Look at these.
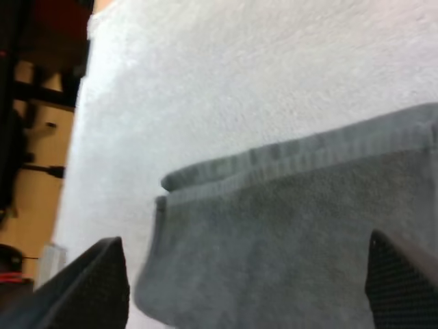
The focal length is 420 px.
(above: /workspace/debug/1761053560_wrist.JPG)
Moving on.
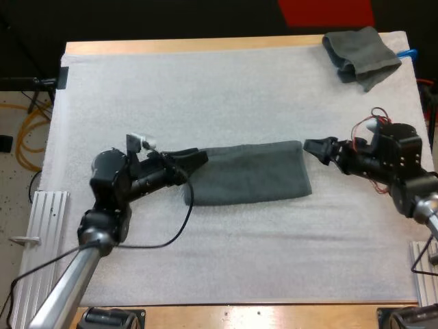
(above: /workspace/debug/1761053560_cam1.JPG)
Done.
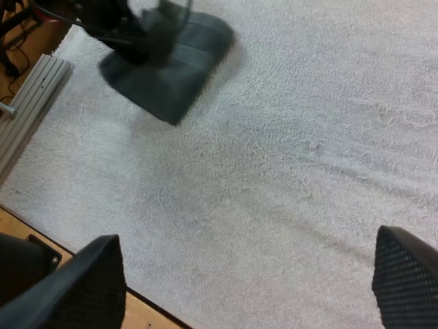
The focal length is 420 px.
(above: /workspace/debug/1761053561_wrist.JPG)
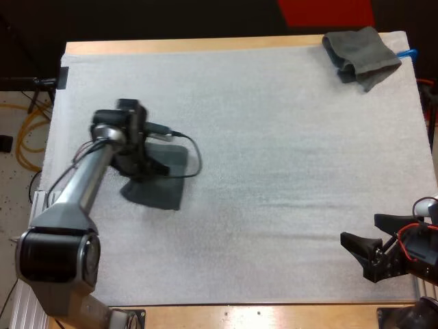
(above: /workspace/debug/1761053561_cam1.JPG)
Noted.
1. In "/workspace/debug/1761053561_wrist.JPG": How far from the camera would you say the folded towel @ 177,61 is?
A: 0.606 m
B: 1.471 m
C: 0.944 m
A: 0.606 m
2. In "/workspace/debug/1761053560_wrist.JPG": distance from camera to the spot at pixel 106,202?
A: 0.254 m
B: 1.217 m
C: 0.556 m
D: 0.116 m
C: 0.556 m
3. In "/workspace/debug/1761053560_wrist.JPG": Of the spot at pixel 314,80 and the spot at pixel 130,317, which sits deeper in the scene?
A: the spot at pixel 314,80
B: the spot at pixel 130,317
B: the spot at pixel 130,317
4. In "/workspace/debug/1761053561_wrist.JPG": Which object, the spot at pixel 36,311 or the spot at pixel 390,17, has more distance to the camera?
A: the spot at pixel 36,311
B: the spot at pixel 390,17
B: the spot at pixel 390,17
